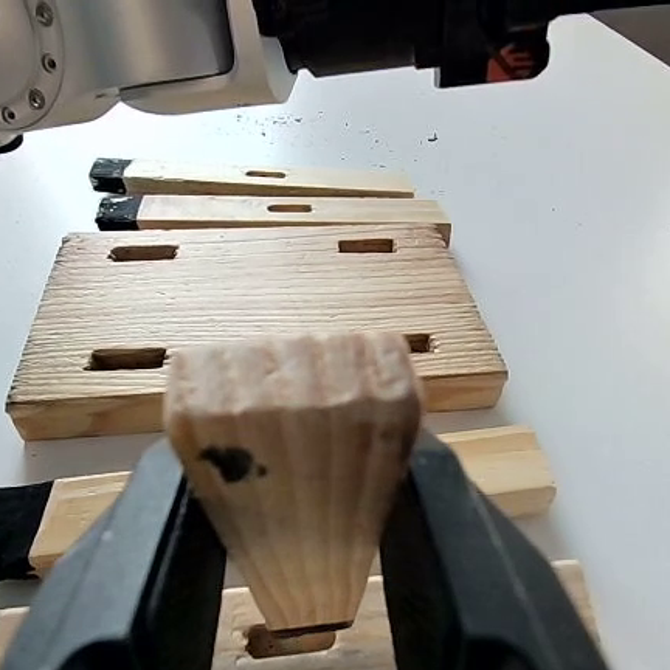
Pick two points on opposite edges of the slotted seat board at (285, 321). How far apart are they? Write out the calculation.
Real size ≈ 22.1 cm
Endpoints: (28, 339), (475, 308)
Size in pixels = √((475 − 28)² + (339 − 308)²) = 448 px
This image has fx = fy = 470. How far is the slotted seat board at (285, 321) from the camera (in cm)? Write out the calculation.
Depth = focal length × real size / size in pixels = 470 × 22.1 / 448 = 23.2 cm
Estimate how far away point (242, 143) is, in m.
0.41
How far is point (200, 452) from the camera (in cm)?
6.2
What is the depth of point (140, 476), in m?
0.07
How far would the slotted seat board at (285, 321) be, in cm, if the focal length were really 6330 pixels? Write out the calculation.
Depth = focal length × real size / size in pixels = 6330 × 22.1 / 448 = 312.3 cm
